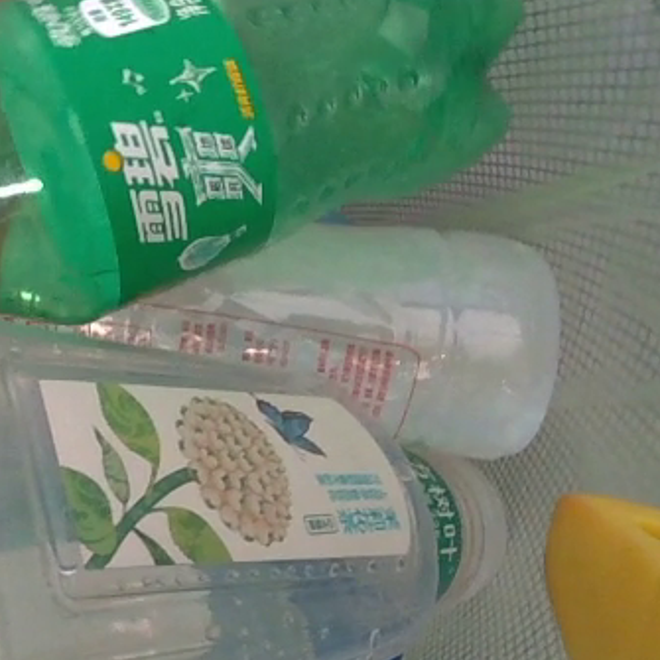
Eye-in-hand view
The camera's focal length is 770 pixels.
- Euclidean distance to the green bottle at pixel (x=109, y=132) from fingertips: 61 mm
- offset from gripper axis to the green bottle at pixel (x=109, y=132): left 20 mm; up 38 mm
